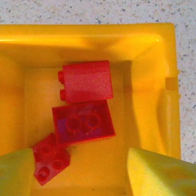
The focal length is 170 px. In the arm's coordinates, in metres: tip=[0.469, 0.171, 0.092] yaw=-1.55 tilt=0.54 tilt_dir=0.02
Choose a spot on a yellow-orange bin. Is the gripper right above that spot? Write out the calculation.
Yellow-orange bin: pixel (69, 32)
Where the gripper would land: (80, 140)
Error right in the picture ~ -0.007 m
Error up in the picture ~ 0.069 m
Picture right, in the arm's axes = (cos(yaw), sin(yaw)) = (cos(-1.55), sin(-1.55)) = (0.021, -1.000)
Picture up, in the arm's axes = (-sin(yaw), cos(yaw)) = (1.000, 0.021)
Move = error right * picture right + error up * picture up = -0.007 * (0.021, -1.000) + 0.069 * (1.000, 0.021) = (0.069, 0.008) m
New position = tip + move = (0.469, 0.171) + (0.069, 0.008) = (0.538, 0.179) m
Distance to move = sqrt(0.069**2 + 0.008**2) = 0.069 m
Lined up (within 0.02 m)? 0.069 >= 0.02, so no
